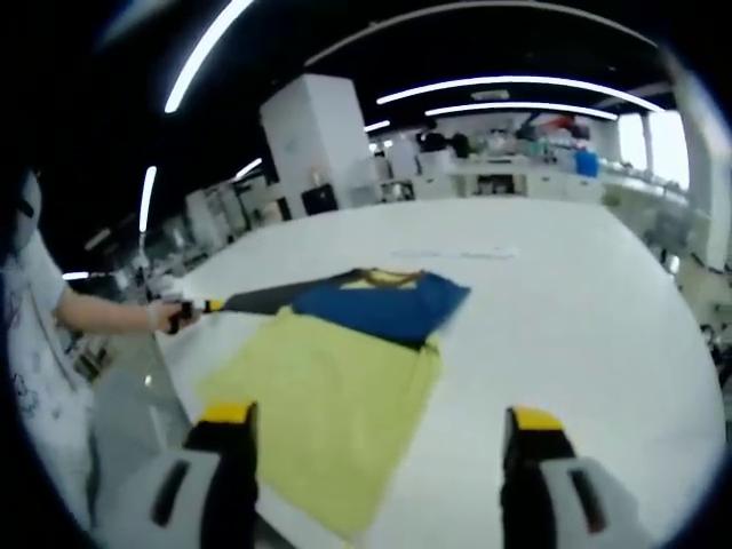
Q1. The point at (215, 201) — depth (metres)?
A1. 4.86

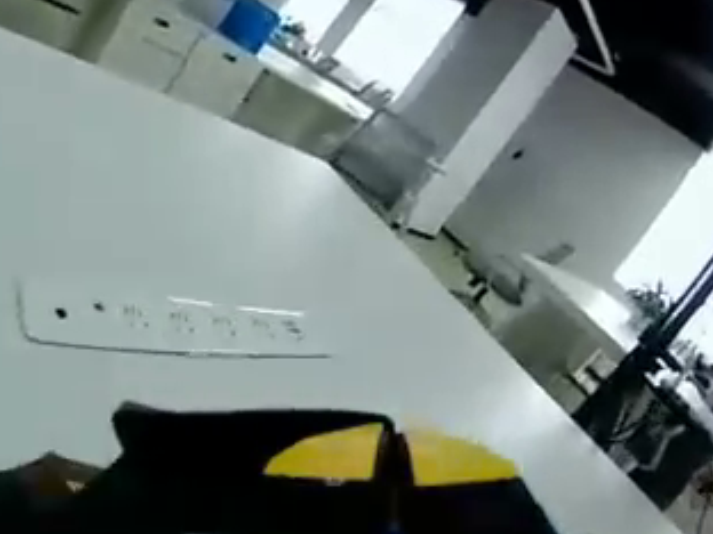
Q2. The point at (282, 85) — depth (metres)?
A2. 2.86

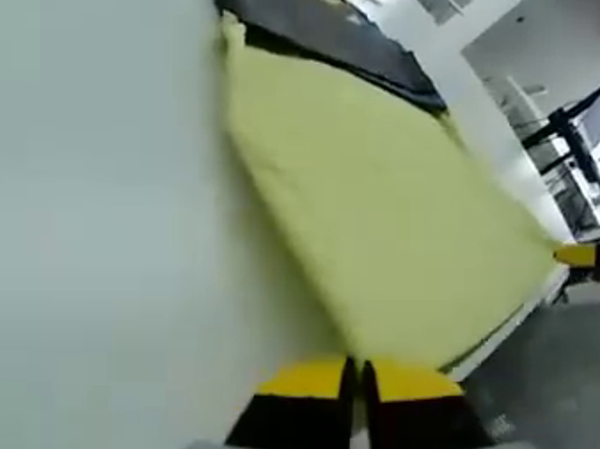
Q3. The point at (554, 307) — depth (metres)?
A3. 0.36

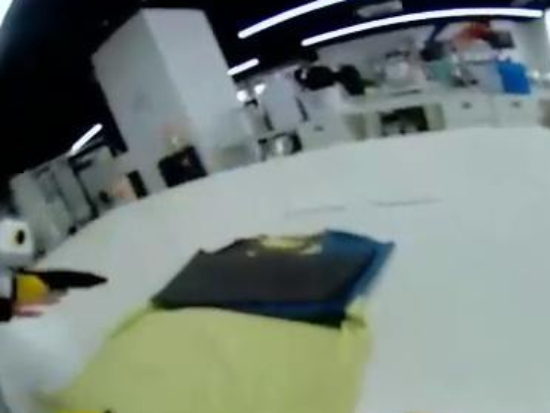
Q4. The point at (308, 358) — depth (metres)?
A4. 0.25

